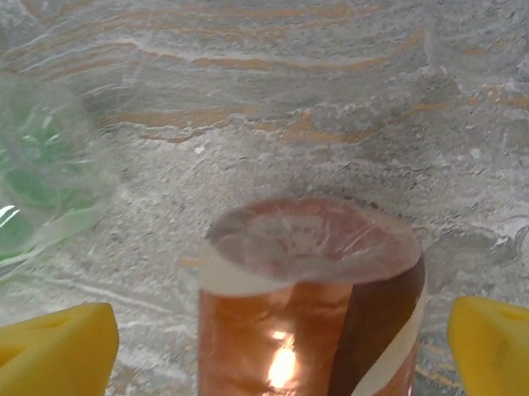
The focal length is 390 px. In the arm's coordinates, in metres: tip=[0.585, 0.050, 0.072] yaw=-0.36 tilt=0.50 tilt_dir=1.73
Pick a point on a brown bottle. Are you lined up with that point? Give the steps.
Brown bottle: pixel (307, 309)
Going straight down, the gripper lands at: (282, 317)
Gap right in the picture ≈ 0.009 m
Gap up in the picture ≈ 0.008 m
Picture right, in the arm's axes = (cos(yaw), sin(yaw)) = (cos(-0.36), sin(-0.36)) = (0.936, -0.352)
Picture up, in the arm's axes = (-sin(yaw), cos(yaw)) = (0.352, 0.936)
Move = gap right × picture right + gap up × picture up = 0.009 × (0.936, -0.352) + 0.008 × (0.352, 0.936) = (0.011, 0.004) m
Target = tip + move = (0.585, 0.050) + (0.011, 0.004) = (0.596, 0.054) m
Distance to move = √(0.011² + 0.004²) = 0.012 m
Lined up (within 0.02 m)? 0.012 < 0.02, so yes
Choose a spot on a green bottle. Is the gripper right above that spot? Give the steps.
Green bottle: pixel (8, 180)
Going straight down, the gripper lands at: (282, 317)
Gap right in the picture ≈ -0.080 m
Gap up in the picture ≈ 0.034 m
Picture right, in the arm's axes = (cos(yaw), sin(yaw)) = (cos(-0.36), sin(-0.36)) = (0.936, -0.352)
Picture up, in the arm's axes = (-sin(yaw), cos(yaw)) = (0.352, 0.936)
Move = gap right × picture right + gap up × picture up = -0.080 × (0.936, -0.352) + 0.034 × (0.352, 0.936) = (-0.063, 0.060) m
Target = tip + move = (0.585, 0.050) + (-0.063, 0.060) = (0.522, 0.110) m
Distance to move = √((-0.063)² + 0.060²) = 0.087 m
Lined up (within 0.02 m)? 0.087 ≥ 0.02, so no
